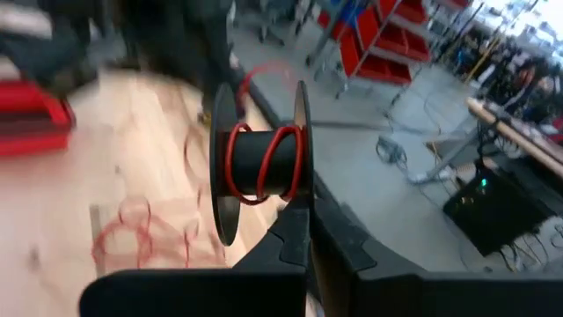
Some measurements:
* **lens-to-small black spool at 262,163 distance:** 0.4 ft
* **distance the small black spool at 262,163 to the surface at 387,139:** 9.7 ft
* **camera depth of the surface at 296,77:** 10.1 ft
* **the surface at 387,139 or the surface at 283,38 farther away:** the surface at 283,38
* **camera-to-surface at 237,296 distance:** 0.1 ft
* **the surface at 336,51 camera distance:** 10.9 ft
* **farther from camera (the surface at 371,92 vs the surface at 161,40):** the surface at 371,92
* **the surface at 296,77 ↔ the surface at 371,92 distance:** 4.0 ft
